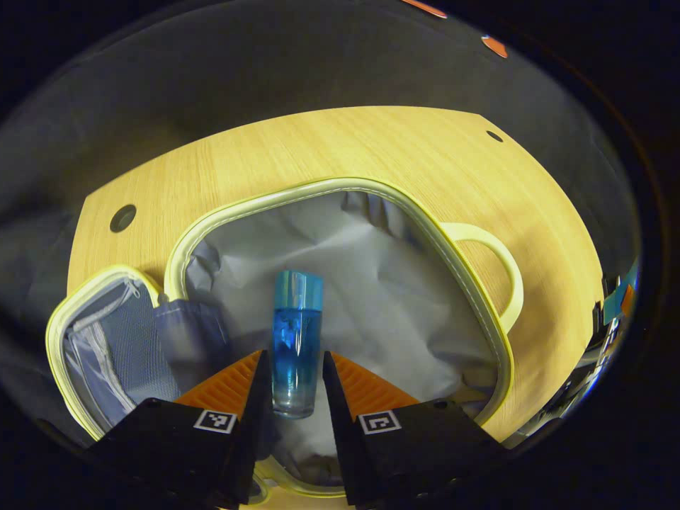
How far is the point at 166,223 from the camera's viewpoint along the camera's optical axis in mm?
246

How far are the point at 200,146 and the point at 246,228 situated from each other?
0.292 metres

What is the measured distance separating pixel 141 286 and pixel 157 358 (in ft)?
0.266

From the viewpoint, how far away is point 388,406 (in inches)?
3.02

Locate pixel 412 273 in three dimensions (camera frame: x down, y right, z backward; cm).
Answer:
(2.0, 7.0, -21.0)

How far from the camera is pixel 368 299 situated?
0.696 ft

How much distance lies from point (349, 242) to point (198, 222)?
147 mm

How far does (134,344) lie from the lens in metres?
0.137

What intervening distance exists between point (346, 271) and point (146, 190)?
36.6 cm

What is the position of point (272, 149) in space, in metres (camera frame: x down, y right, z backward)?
(-0.201, -0.104, -0.327)

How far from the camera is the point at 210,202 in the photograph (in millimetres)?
269

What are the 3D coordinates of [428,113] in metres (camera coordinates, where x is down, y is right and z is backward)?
(-0.417, 0.259, -0.458)

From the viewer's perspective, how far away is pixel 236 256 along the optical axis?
20.2 cm

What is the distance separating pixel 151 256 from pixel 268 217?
186 millimetres

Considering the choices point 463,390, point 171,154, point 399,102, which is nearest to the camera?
point 463,390

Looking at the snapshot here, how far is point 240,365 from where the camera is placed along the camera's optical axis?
0.110m

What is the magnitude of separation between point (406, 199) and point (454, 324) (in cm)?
13.5

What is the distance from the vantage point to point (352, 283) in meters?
0.219

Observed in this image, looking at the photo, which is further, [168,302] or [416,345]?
[416,345]

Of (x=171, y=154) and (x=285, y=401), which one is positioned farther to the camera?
(x=171, y=154)

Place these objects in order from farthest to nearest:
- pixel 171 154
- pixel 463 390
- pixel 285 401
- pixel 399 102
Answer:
pixel 399 102 → pixel 171 154 → pixel 463 390 → pixel 285 401

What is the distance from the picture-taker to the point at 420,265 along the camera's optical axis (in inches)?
8.12

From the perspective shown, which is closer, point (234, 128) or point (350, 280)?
point (350, 280)
